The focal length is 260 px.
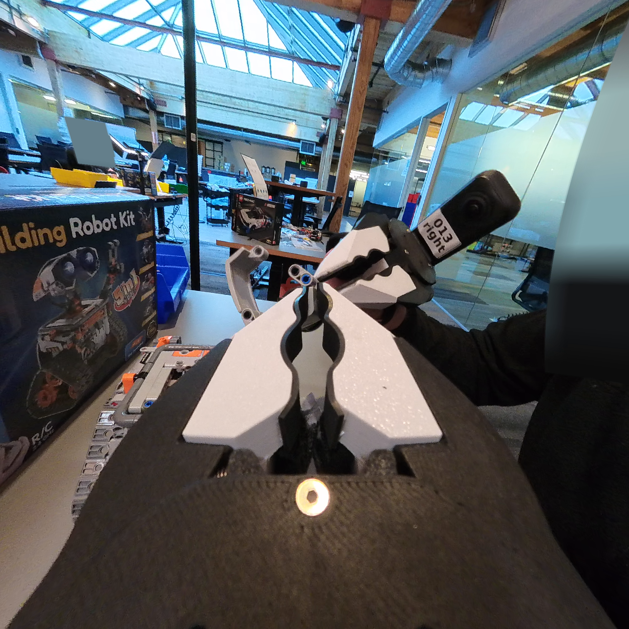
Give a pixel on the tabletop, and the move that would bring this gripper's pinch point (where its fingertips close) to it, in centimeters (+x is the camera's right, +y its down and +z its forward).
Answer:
[211, 313], offset (-22.2, 1.3, 41.4)

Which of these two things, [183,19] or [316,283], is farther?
[183,19]

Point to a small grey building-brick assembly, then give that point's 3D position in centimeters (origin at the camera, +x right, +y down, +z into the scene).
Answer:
(299, 276), at (-0.8, -2.1, 14.2)

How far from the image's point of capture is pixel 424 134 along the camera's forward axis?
4.408m

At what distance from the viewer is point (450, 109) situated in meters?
3.480

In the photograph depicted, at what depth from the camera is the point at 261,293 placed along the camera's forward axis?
2.706 metres

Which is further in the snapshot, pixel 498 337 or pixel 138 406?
pixel 498 337

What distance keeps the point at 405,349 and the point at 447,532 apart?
5.2 centimetres

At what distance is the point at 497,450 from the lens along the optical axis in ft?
0.199

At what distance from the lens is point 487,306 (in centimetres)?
338.2

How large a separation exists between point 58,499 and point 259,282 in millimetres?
2594

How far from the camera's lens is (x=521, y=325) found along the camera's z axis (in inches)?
15.16

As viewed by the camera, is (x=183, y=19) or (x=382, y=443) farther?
(x=183, y=19)

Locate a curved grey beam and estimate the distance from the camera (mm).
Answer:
[242, 279], 157 mm

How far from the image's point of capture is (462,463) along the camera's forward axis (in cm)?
5.8

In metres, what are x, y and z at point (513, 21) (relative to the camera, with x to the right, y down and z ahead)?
(1.916, -2.816, 2.536)

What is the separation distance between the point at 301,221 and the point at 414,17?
2.221 m

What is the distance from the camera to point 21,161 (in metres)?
3.389

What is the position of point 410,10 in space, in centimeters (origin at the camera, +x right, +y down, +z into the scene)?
(110.3, -347.3, 301.6)

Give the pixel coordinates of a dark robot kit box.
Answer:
(75, 299)

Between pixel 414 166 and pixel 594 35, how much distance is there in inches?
107.11
